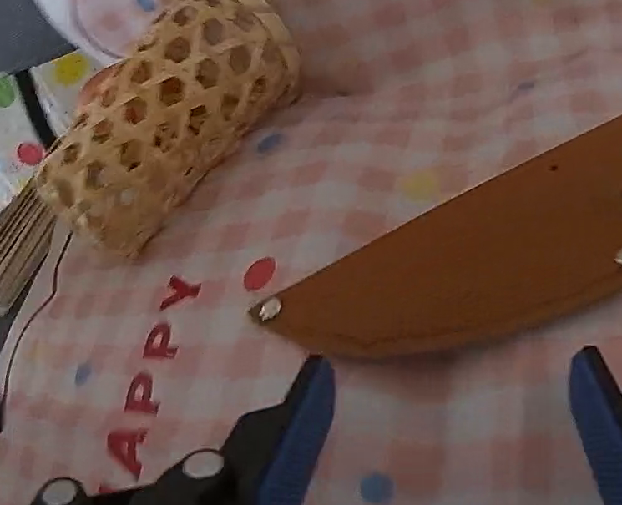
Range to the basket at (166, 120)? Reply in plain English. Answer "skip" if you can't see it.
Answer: The basket at (166, 120) has a depth from the camera of 8.7 in.
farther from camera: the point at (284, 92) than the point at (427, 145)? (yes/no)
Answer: Yes
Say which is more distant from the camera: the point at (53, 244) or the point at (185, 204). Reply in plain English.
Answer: For the point at (53, 244) versus the point at (185, 204), the deeper object is the point at (53, 244).
